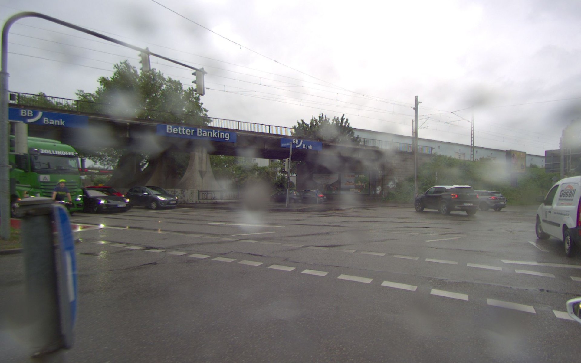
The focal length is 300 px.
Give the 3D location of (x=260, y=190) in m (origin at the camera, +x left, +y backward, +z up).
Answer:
(5.00, -46.16, -1.01)

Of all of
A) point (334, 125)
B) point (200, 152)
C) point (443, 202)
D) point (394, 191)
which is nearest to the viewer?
point (443, 202)

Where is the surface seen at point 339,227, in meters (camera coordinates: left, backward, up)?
(-1.72, -10.89, -1.55)

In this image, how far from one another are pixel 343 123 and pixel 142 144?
119 ft

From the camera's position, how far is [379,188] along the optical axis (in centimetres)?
3733

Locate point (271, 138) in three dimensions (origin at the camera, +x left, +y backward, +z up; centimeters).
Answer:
(215, -3049, 443)

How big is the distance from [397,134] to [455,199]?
64.7 metres

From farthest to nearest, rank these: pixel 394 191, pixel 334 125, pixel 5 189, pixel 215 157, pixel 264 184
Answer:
pixel 215 157, pixel 334 125, pixel 264 184, pixel 394 191, pixel 5 189

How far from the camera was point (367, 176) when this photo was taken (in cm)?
3707

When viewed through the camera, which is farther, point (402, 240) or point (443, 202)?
point (443, 202)

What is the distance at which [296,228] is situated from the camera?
34.6 feet

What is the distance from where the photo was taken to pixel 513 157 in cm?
3833

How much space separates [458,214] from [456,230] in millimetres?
6063

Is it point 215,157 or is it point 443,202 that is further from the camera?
point 215,157

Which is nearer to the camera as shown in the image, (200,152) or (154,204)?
(154,204)

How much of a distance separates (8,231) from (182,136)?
1831cm

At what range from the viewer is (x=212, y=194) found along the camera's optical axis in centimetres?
2323

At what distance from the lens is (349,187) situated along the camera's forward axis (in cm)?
3792

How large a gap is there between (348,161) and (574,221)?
32421 mm

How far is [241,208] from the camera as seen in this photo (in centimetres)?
1974

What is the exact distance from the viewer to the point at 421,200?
743 inches

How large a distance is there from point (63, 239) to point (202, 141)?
19753mm

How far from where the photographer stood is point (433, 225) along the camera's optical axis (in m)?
11.2
